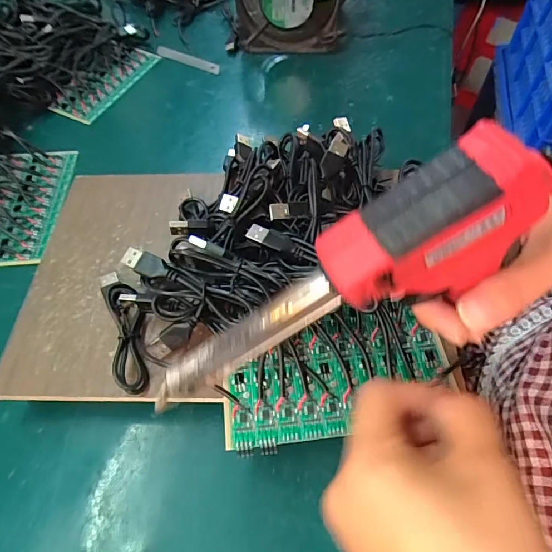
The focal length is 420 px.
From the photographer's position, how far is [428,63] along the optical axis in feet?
1.679

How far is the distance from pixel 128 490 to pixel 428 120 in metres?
0.435

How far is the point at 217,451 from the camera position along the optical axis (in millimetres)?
270

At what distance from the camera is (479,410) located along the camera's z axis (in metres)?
0.182

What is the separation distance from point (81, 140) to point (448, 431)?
446 millimetres

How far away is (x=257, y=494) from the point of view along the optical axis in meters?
0.259

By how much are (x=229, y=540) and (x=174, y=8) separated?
24.41 inches

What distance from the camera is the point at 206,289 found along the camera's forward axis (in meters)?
0.257

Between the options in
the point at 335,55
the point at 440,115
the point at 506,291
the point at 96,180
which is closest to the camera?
the point at 506,291

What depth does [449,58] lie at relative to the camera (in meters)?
0.514

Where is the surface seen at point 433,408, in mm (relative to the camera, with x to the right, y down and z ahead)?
(71, 59, 188)

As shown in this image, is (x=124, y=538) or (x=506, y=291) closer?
(x=506, y=291)

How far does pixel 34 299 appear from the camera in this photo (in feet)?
0.998

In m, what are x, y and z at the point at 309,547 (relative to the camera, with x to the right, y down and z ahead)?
(0.019, 0.157, 0.242)

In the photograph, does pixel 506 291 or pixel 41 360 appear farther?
pixel 41 360

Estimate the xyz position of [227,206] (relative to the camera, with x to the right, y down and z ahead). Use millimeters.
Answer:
(-35, -51, 305)

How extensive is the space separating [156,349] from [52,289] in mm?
101

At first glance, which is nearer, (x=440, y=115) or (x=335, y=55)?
(x=440, y=115)

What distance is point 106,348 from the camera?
11.07 inches

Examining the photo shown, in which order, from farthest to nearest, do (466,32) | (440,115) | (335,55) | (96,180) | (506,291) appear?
1. (466,32)
2. (335,55)
3. (440,115)
4. (96,180)
5. (506,291)

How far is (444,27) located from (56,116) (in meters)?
0.489

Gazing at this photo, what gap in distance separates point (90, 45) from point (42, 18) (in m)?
0.056

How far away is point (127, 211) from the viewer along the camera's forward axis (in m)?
0.347
